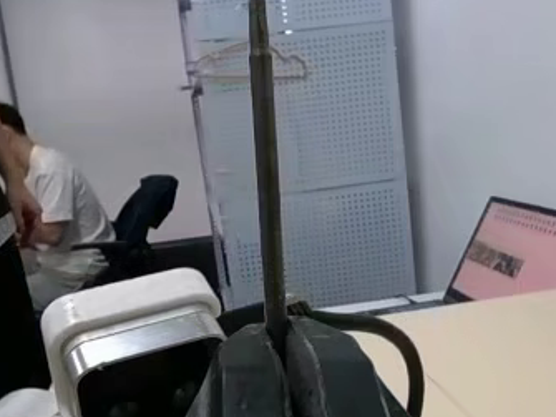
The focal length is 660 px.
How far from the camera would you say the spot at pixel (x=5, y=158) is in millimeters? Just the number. 1143
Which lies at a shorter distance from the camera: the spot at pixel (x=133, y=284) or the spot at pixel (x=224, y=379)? spot at pixel (x=224, y=379)
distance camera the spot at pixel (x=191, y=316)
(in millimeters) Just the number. 172
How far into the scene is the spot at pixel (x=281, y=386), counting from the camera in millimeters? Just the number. 75
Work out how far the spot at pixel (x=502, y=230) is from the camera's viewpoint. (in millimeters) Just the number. 1299
